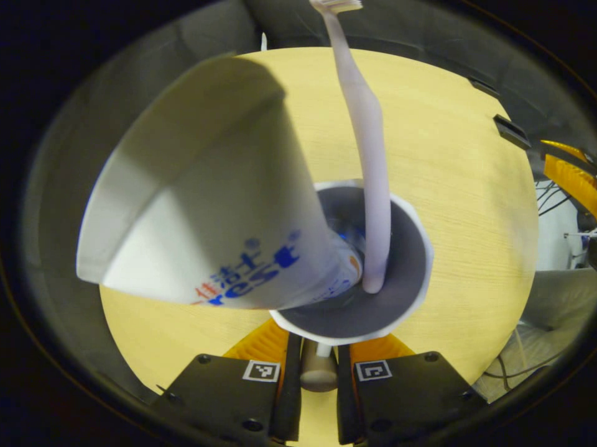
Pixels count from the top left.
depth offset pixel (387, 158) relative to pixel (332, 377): 13.1 cm
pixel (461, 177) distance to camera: 17.3 cm
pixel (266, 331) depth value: 10.0 cm
